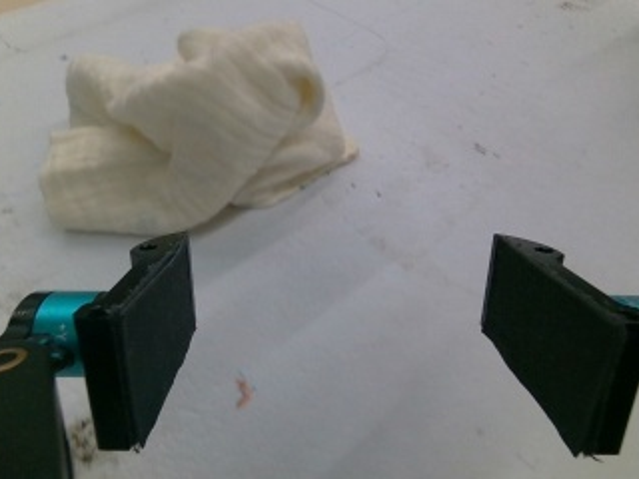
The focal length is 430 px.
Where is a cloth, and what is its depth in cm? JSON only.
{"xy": [204, 132], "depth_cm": 16.9}
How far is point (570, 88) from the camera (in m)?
0.30
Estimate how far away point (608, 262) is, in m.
0.20
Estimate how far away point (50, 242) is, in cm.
20.1
